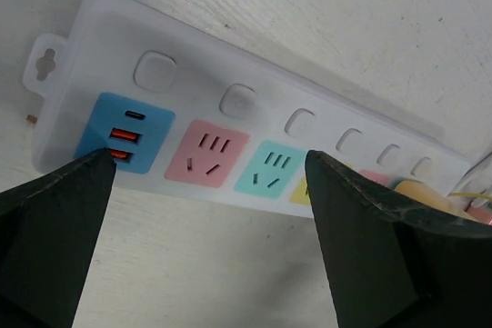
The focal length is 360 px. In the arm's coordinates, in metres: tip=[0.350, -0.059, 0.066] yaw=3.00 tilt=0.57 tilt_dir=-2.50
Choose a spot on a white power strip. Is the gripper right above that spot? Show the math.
White power strip: pixel (200, 119)
Where the gripper would land: (193, 138)
Offset right in the image ~ 0.004 m
Offset up in the image ~ 0.010 m
Image right, in the arm's axes = (cos(yaw), sin(yaw)) = (cos(3.00), sin(3.00)) = (-0.990, 0.141)
Image up, in the arm's axes = (-sin(yaw), cos(yaw)) = (-0.141, -0.990)
Move = offset right * image right + offset up * image up = 0.004 * (-0.990, 0.141) + 0.010 * (-0.141, -0.990) = (-0.005, -0.009) m
Target = tip + move = (0.350, -0.059) + (-0.005, -0.009) = (0.345, -0.068) m
Distance to move = sqrt((-0.005)**2 + (-0.009)**2) = 0.010 m
Lined up (within 0.02 m)? 0.010 < 0.02, so yes
